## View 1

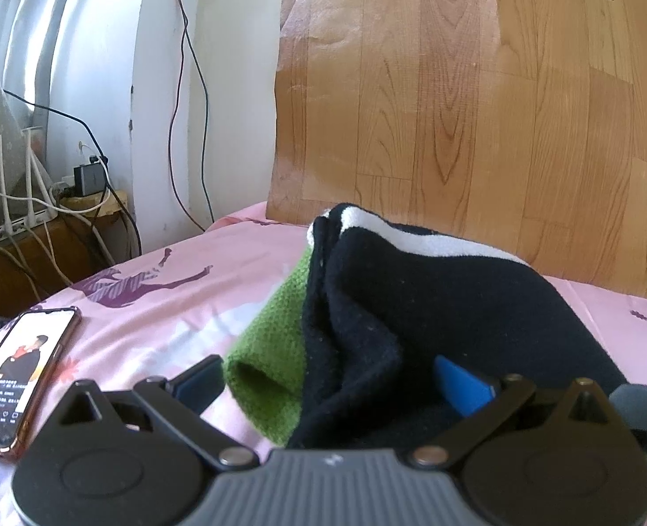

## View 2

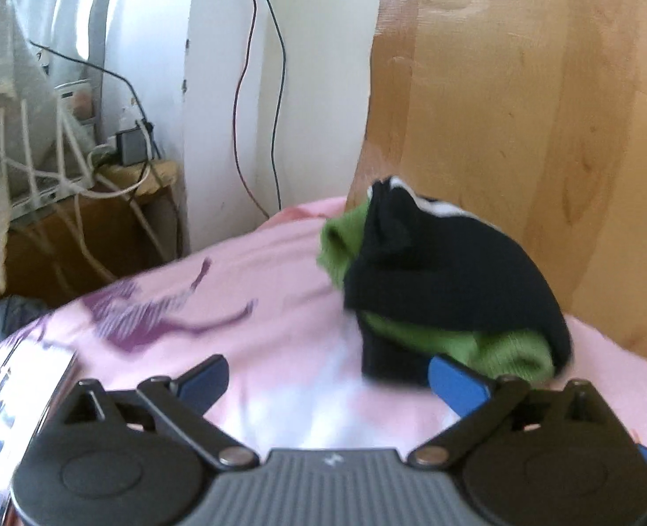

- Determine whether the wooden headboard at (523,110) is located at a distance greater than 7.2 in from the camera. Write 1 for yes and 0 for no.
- 1
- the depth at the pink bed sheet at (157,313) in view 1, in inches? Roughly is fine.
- 10 in
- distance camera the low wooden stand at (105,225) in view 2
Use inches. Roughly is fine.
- 15 in
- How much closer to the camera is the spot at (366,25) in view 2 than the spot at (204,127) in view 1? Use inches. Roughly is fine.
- 8 in
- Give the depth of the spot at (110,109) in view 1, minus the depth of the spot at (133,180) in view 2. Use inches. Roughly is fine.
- 3 in
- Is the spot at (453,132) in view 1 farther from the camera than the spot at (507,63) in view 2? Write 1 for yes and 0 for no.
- 1
